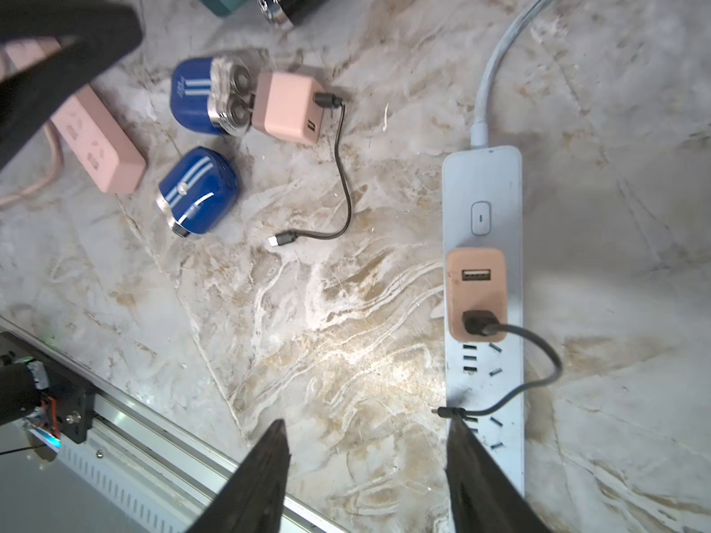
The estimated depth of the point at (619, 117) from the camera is 17 cm.
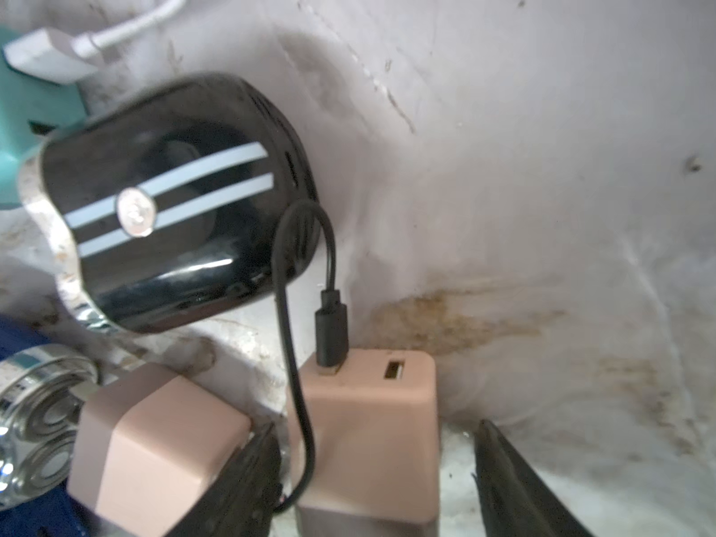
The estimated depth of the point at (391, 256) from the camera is 9 cm.
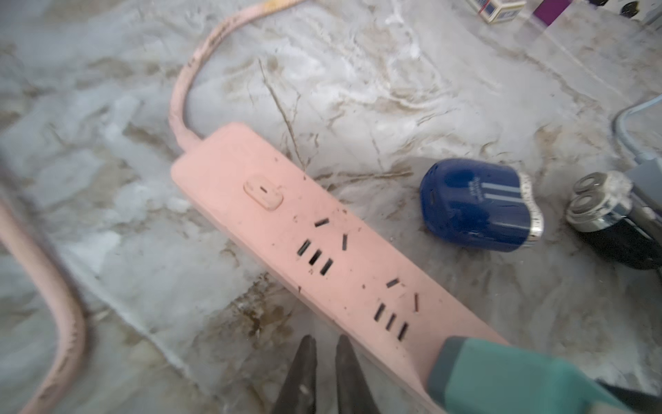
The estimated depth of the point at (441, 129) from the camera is 20 cm.
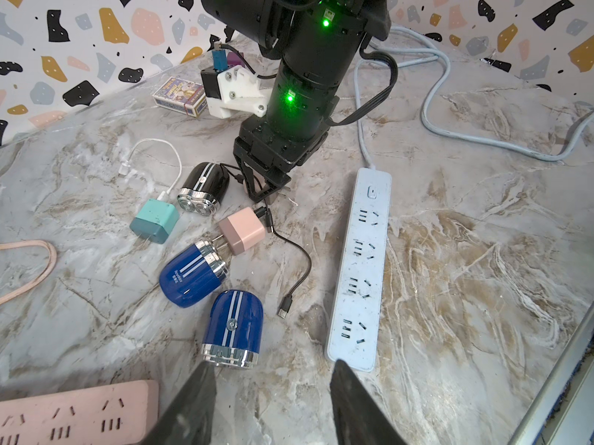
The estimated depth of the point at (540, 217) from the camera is 36 cm.
